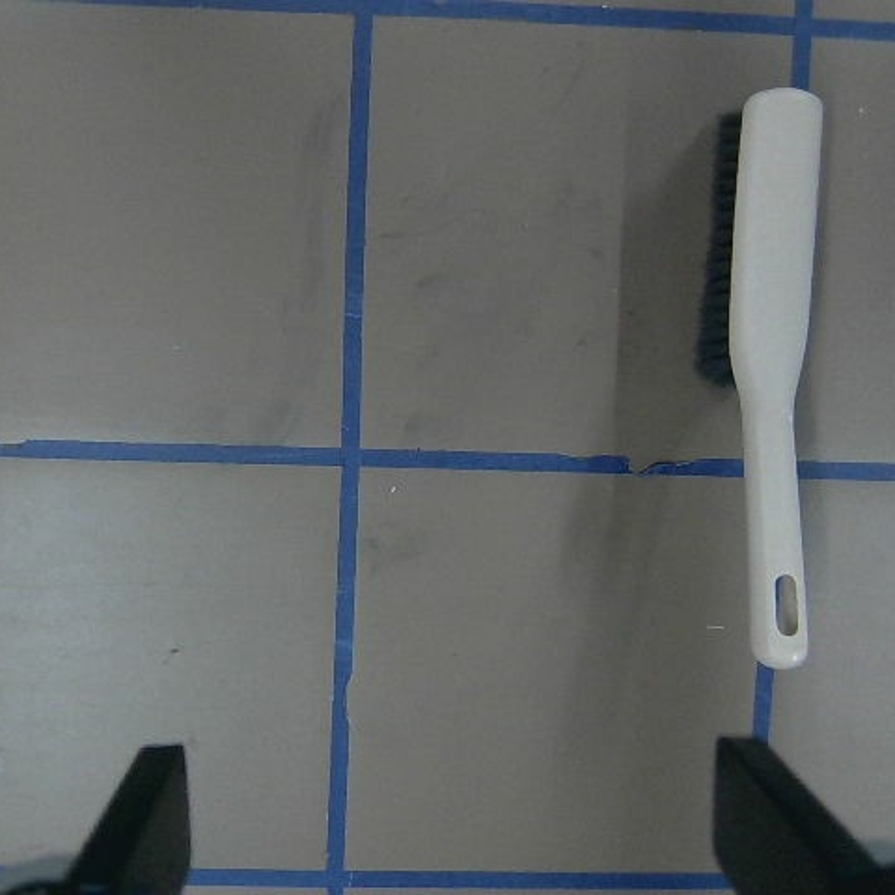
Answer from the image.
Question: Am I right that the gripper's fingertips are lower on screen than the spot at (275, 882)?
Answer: no

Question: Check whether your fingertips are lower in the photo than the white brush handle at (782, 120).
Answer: yes

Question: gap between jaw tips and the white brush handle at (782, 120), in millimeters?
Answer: roughly 379 mm

